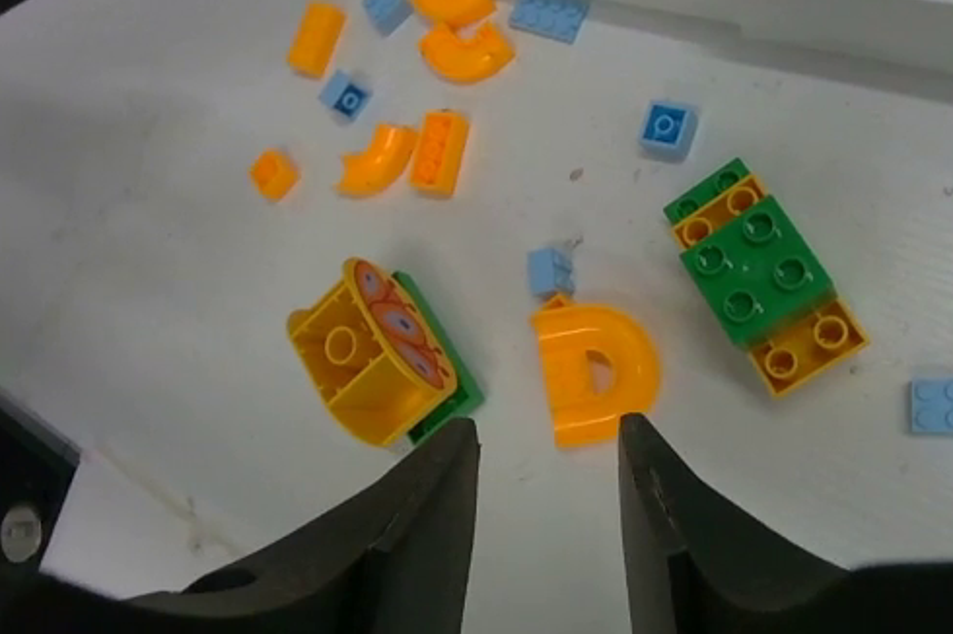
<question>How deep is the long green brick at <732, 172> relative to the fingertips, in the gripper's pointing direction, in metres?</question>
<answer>0.123 metres</answer>
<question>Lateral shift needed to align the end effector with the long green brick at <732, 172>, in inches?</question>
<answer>2.3 inches to the right</answer>
